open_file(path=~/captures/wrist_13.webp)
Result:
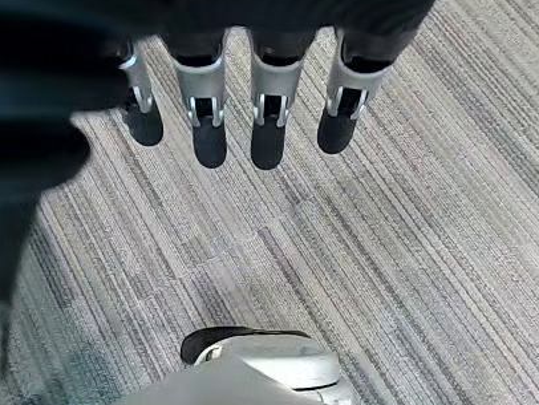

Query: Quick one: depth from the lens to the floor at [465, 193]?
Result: approximately 523 millimetres
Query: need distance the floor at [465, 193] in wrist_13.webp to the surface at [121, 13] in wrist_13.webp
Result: approximately 531 millimetres
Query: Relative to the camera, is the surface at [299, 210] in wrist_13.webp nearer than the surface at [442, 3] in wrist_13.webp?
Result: yep
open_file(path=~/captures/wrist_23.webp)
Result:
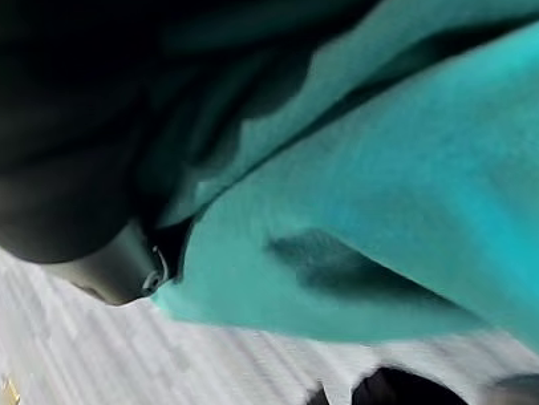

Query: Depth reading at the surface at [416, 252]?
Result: approximately 66 millimetres
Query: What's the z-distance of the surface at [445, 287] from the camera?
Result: approximately 69 millimetres
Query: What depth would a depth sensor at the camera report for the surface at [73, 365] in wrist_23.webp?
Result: approximately 991 millimetres
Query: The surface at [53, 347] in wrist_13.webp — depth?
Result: approximately 469 millimetres
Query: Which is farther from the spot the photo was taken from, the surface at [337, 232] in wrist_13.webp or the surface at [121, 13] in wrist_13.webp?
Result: the surface at [337, 232] in wrist_13.webp
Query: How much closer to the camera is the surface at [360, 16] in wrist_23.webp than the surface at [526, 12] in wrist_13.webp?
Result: 551 millimetres
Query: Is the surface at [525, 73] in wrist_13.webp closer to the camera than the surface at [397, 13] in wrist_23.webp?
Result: nope
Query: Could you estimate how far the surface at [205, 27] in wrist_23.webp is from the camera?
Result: approximately 50 millimetres
